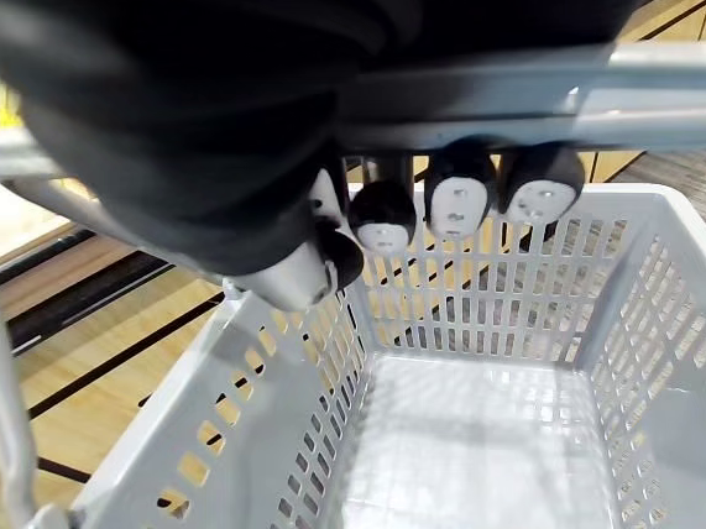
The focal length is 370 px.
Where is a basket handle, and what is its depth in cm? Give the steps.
Position in the image: (693, 90)
Edge pixels: (561, 49), (562, 141)
Size in pixels = sqrt((562 - 561)**2 + (141 - 49)**2) = 92 px
Real size ~ 1.8 cm
Depth = focal length * real size / size in pixels = 370 * 1.8 / 92 = 7.2 cm
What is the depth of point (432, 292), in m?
0.339
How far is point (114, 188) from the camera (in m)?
0.052
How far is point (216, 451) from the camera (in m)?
0.187
